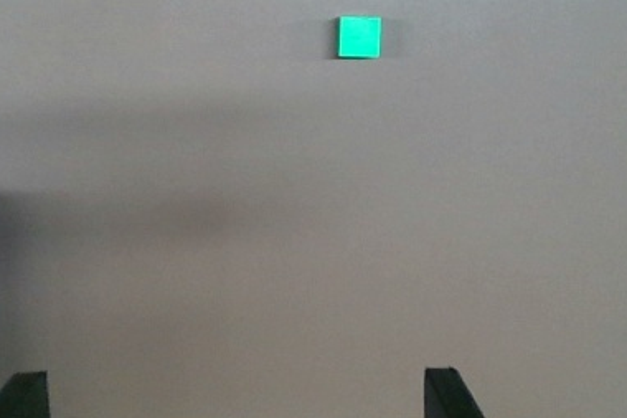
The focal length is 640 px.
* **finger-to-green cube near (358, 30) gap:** 0.44 meters
